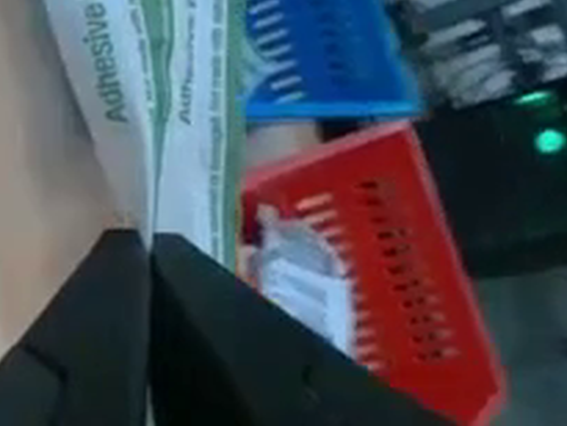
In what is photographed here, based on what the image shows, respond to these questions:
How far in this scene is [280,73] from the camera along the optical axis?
401mm

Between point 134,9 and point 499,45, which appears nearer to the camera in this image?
point 134,9

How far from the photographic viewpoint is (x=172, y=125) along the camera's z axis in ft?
0.378

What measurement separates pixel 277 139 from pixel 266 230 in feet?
0.221

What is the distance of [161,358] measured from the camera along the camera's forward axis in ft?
0.291

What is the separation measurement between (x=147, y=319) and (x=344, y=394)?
0.070 feet

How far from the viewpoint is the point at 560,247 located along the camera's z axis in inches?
110.56

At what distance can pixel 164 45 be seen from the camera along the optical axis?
0.378 feet

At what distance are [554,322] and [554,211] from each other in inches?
30.63

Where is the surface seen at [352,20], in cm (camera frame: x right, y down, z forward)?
(2.8, -8.2, 39.1)

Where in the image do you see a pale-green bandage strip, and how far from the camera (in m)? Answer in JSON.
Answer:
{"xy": [167, 29], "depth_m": 0.116}

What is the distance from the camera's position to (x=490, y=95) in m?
3.121

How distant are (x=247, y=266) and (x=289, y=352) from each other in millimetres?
262

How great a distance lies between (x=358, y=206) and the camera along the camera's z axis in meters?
0.389

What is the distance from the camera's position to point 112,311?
0.271ft

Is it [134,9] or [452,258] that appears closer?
[134,9]

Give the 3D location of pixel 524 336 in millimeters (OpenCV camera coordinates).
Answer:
(742, 386, 3231)
